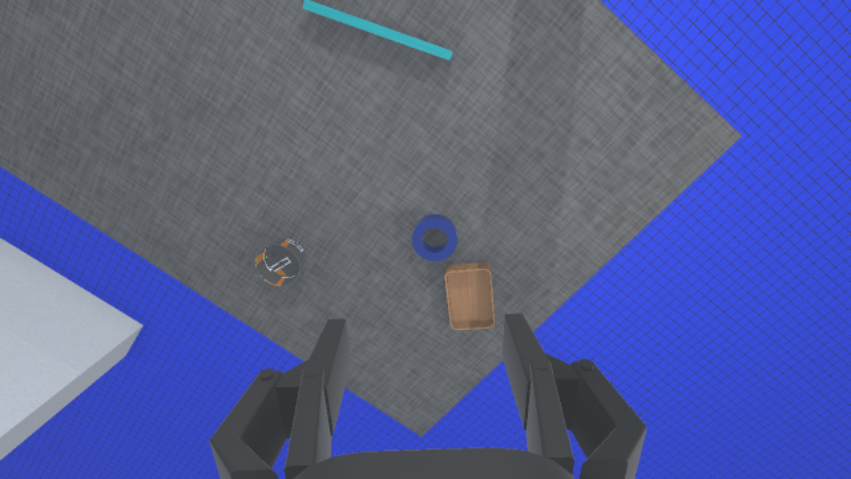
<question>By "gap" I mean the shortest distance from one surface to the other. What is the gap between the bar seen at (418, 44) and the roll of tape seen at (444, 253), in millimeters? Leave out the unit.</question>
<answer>172</answer>
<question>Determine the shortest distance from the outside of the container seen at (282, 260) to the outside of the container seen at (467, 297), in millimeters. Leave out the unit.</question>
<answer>181</answer>
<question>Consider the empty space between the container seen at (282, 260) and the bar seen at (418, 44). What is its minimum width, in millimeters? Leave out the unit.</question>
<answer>260</answer>
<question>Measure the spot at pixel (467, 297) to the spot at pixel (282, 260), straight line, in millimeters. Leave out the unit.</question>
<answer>247</answer>
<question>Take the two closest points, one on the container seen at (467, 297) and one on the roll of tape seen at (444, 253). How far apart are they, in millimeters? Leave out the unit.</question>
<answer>17</answer>
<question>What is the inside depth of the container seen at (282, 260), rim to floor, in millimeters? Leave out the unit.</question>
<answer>23</answer>
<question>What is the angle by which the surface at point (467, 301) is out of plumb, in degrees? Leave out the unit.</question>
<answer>90</answer>
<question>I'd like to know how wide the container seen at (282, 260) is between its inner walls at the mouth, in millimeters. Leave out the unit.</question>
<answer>55</answer>
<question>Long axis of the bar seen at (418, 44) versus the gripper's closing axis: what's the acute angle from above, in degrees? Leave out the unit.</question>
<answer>19</answer>
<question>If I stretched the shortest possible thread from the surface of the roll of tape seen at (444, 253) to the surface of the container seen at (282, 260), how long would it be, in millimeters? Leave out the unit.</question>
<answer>143</answer>
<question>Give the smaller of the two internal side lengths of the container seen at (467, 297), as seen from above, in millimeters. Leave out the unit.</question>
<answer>53</answer>
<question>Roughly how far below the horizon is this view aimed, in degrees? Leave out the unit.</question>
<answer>68</answer>
